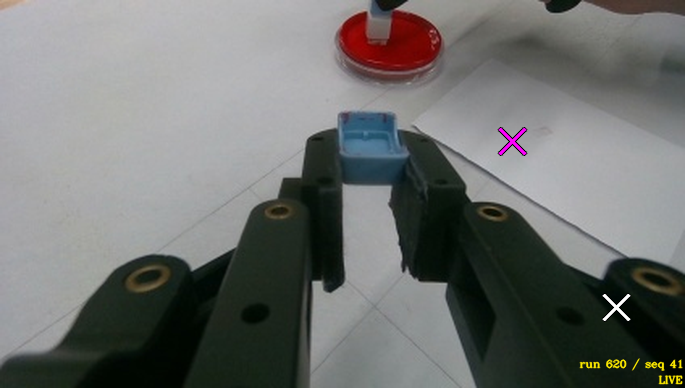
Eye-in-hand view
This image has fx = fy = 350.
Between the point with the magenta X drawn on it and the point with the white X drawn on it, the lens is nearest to the point with the white X drawn on it.
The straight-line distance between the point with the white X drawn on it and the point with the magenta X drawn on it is 0.17 metres.
